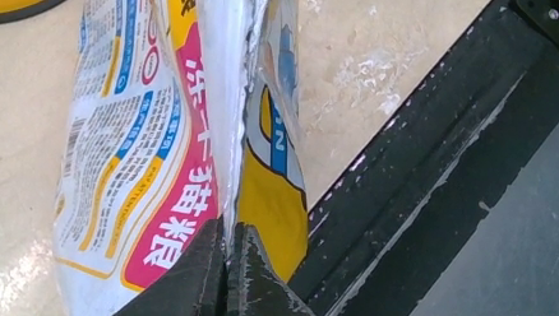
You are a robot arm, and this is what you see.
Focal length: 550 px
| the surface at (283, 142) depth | 208mm. |
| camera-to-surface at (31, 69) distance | 400mm. |
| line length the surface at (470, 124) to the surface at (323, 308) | 196mm. |
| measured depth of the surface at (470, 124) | 465mm. |
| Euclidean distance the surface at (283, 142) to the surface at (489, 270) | 310mm. |
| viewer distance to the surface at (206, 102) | 139mm. |
